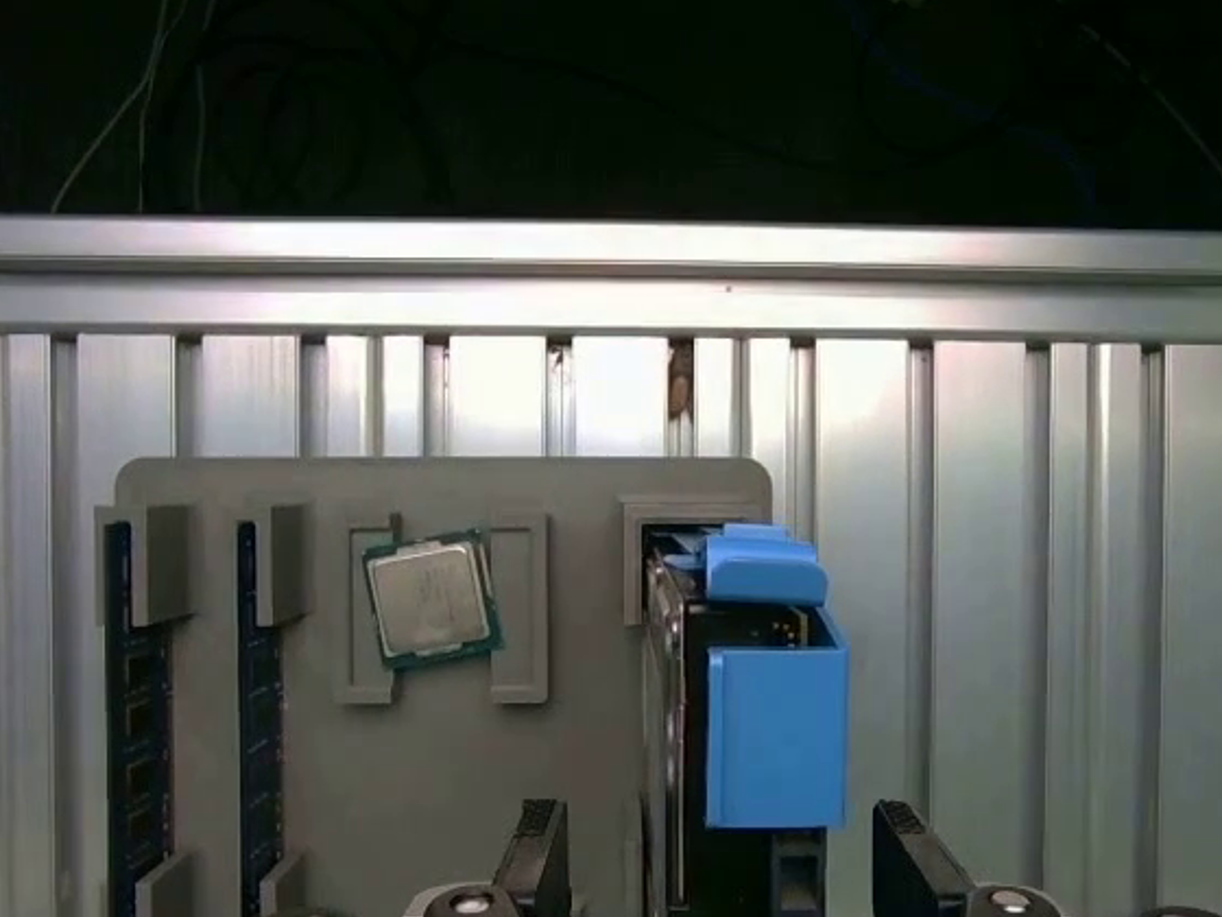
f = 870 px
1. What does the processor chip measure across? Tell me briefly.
0.04 m or so.
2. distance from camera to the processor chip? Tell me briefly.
Depth: 0.26 m.
